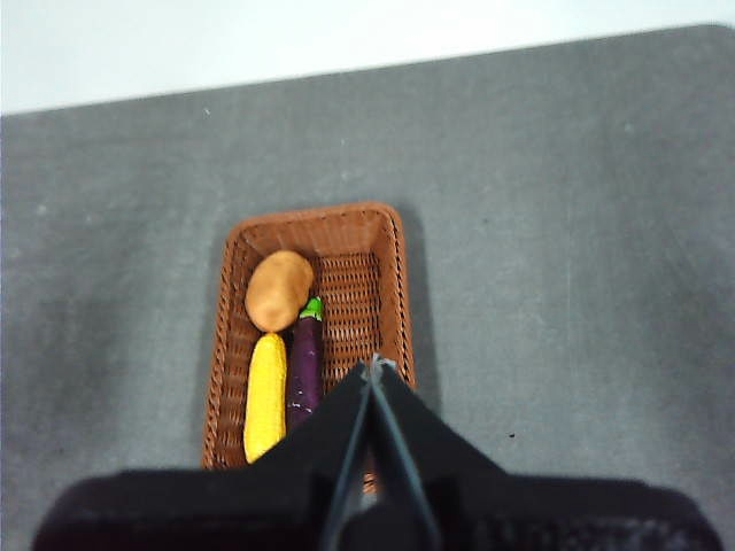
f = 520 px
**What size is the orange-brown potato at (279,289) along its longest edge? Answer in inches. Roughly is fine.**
3

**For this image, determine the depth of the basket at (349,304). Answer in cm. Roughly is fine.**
57

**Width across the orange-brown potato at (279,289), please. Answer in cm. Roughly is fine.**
6

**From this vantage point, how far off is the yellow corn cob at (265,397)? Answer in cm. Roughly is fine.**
49

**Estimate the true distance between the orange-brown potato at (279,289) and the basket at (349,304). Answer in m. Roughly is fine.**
0.09

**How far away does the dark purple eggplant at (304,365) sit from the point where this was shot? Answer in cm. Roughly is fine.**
50

